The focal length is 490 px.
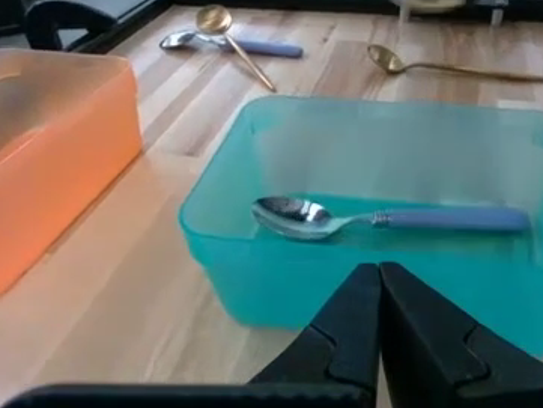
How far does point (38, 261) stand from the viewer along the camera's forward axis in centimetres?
30.8

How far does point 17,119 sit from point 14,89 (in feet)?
0.078

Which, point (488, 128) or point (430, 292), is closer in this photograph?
point (430, 292)

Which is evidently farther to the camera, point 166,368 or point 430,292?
point 166,368

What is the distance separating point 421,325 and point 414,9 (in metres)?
0.570

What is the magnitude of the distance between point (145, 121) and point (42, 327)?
21.3cm

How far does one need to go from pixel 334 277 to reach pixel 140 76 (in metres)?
0.375

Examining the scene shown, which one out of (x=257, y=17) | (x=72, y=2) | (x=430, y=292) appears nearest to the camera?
(x=430, y=292)

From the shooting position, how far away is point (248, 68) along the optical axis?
49.7 centimetres

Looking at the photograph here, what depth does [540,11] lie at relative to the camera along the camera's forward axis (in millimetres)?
522

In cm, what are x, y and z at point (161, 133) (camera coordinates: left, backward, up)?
(8.8, -41.3, 5.8)

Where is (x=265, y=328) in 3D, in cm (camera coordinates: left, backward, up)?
(0.2, -24.8, -6.3)

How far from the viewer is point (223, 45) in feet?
1.785

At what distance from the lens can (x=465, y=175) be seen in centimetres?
29.7

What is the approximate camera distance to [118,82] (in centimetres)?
35.2

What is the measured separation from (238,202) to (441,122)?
5.06 inches

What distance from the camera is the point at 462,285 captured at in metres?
0.190

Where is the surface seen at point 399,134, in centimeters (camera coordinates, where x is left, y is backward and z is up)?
(-7.9, -29.3, 4.3)

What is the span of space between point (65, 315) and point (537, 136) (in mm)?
277

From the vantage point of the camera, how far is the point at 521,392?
4.3 cm

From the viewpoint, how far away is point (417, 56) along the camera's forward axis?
19.05 inches

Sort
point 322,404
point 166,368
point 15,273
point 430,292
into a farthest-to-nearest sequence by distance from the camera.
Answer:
1. point 15,273
2. point 166,368
3. point 430,292
4. point 322,404

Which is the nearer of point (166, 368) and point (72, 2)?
point (166, 368)
